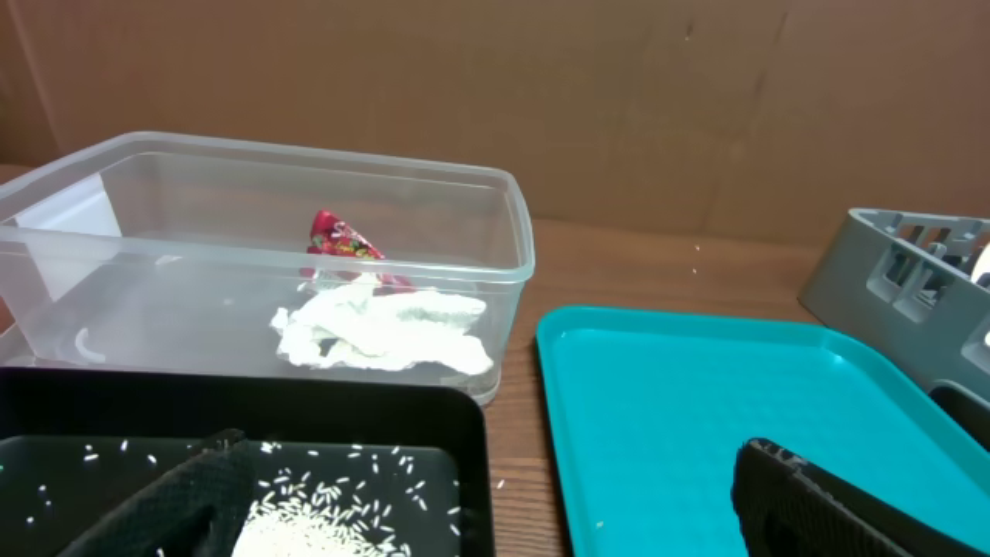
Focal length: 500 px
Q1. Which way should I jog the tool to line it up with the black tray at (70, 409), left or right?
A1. Left.

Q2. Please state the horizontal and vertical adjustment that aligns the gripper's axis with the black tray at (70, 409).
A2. 0.227 metres left, 0.107 metres down.

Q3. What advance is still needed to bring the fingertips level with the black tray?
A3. About 0.137 metres.

